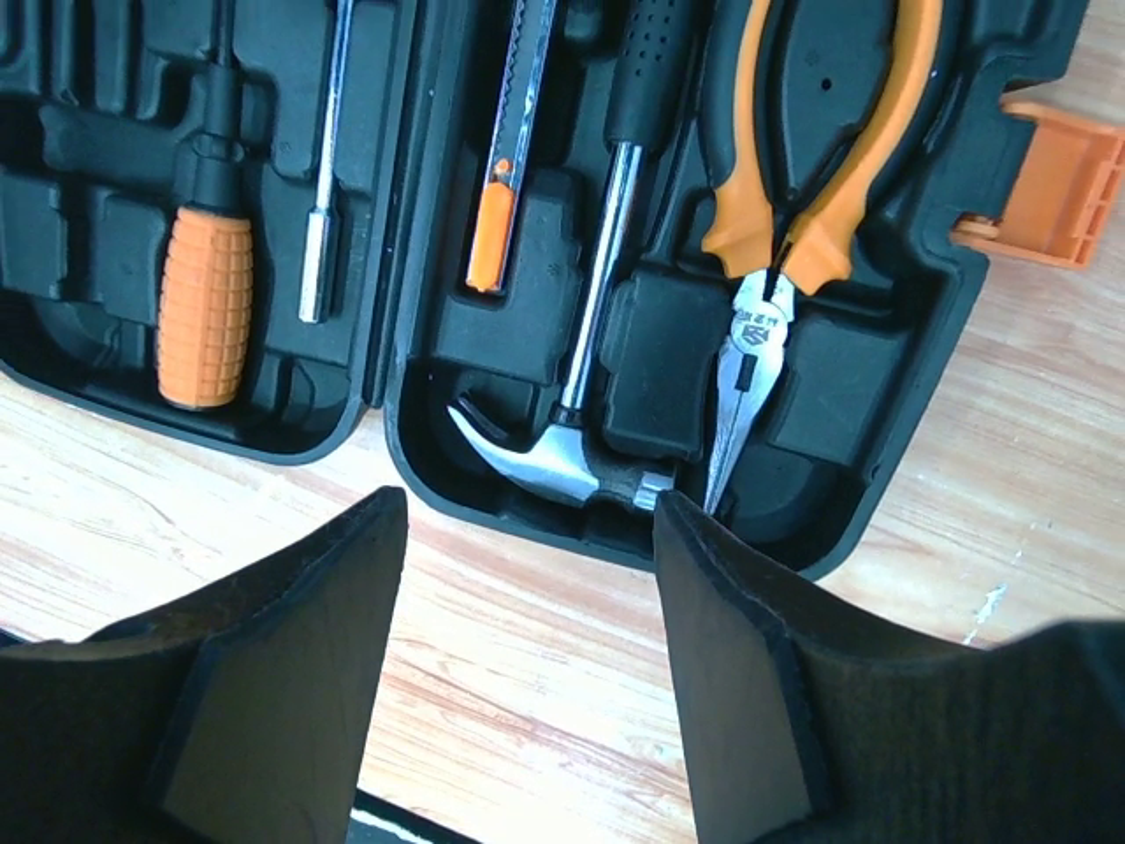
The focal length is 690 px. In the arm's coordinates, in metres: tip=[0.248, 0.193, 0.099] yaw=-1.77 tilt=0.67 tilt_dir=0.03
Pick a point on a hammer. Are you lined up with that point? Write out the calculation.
Hammer: pixel (565, 466)
Going straight down, the gripper lands at: (570, 440)
Offset right in the picture ≈ -0.001 m
Offset up in the picture ≈ -0.008 m
Picture right, in the arm's axes = (cos(yaw), sin(yaw)) = (cos(-1.77), sin(-1.77)) = (-0.198, -0.980)
Picture up, in the arm's axes = (-sin(yaw), cos(yaw)) = (0.980, -0.198)
Move = offset right × picture right + offset up × picture up = -0.001 × (-0.198, -0.980) + (-0.008) × (0.980, -0.198) = (-0.008, 0.003) m
Goal = tip + move = (0.248, 0.193) + (-0.008, 0.003) = (0.240, 0.196) m
Distance to move = √((-0.008)² + 0.003²) = 0.009 m
Lined up (within 0.02 m)? 0.009 < 0.02, so yes
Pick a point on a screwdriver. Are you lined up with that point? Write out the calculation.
Screwdriver: pixel (208, 262)
Going straight down, the gripper lands at: (570, 440)
Offset right in the picture ≈ -0.111 m
Offset up in the picture ≈ 0.052 m
Picture right, in the arm's axes = (cos(yaw), sin(yaw)) = (cos(-1.77), sin(-1.77)) = (-0.198, -0.980)
Picture up, in the arm's axes = (-sin(yaw), cos(yaw)) = (0.980, -0.198)
Move = offset right × picture right + offset up × picture up = -0.111 × (-0.198, -0.980) + 0.052 × (0.980, -0.198) = (0.073, 0.098) m
Goal = tip + move = (0.248, 0.193) + (0.073, 0.098) = (0.321, 0.291) m
Distance to move = √(0.073² + 0.098²) = 0.122 m
Lined up (within 0.02 m)? 0.122 ≥ 0.02, so no
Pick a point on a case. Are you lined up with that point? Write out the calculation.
Case: pixel (102, 80)
Going straight down, the gripper lands at: (570, 440)
Offset right in the picture ≈ -0.144 m
Offset up in the picture ≈ 0.107 m
Picture right, in the arm's axes = (cos(yaw), sin(yaw)) = (cos(-1.77), sin(-1.77)) = (-0.198, -0.980)
Picture up, in the arm's axes = (-sin(yaw), cos(yaw)) = (0.980, -0.198)
Move = offset right × picture right + offset up × picture up = -0.144 × (-0.198, -0.980) + 0.107 × (0.980, -0.198) = (0.133, 0.120) m
Goal = tip + move = (0.248, 0.193) + (0.133, 0.120) = (0.381, 0.313) m
Distance to move = √(0.133² + 0.120²) = 0.179 m
Lined up (within 0.02 m)? 0.179 ≥ 0.02, so no
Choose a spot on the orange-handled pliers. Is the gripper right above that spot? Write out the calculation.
Orange-handled pliers: pixel (814, 255)
Going straight down, the gripper lands at: (570, 440)
Offset right in the picture ≈ 0.065 m
Offset up in the picture ≈ 0.055 m
Picture right, in the arm's axes = (cos(yaw), sin(yaw)) = (cos(-1.77), sin(-1.77)) = (-0.198, -0.980)
Picture up, in the arm's axes = (-sin(yaw), cos(yaw)) = (0.980, -0.198)
Move = offset right × picture right + offset up × picture up = 0.065 × (-0.198, -0.980) + 0.055 × (0.980, -0.198) = (0.041, -0.075) m
Goal = tip + move = (0.248, 0.193) + (0.041, -0.075) = (0.289, 0.118) m
Distance to move = √(0.041² + (-0.075)²) = 0.085 m
Lined up (within 0.02 m)? 0.085 ≥ 0.02, so no
